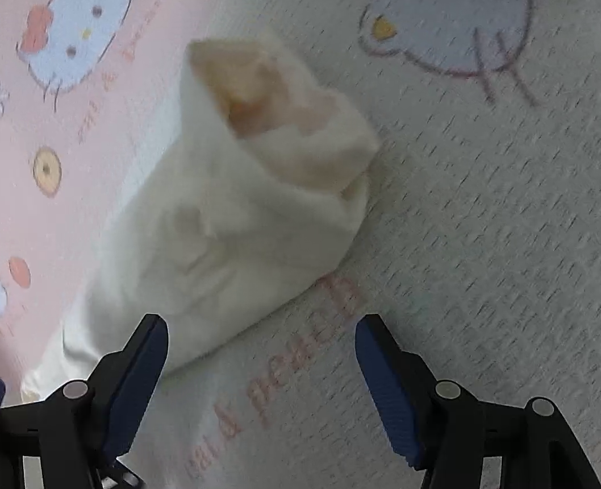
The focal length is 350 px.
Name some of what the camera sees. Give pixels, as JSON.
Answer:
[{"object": "cream garment", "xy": [241, 218]}]

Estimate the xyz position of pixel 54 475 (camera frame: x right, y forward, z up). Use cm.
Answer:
(-4.3, 4.2, -4.4)

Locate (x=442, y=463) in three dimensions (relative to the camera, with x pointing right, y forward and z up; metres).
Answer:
(0.028, 0.054, -0.042)

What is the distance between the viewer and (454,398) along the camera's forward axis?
0.072 meters

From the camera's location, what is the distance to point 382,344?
0.097 meters

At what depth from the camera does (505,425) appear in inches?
2.55

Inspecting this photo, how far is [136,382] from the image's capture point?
8.4 centimetres

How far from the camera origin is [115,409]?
6.8 cm

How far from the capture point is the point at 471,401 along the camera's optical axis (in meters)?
0.070

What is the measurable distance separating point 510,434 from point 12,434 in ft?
0.377

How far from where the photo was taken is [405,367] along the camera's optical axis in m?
0.087

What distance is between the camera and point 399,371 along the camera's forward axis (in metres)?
0.086
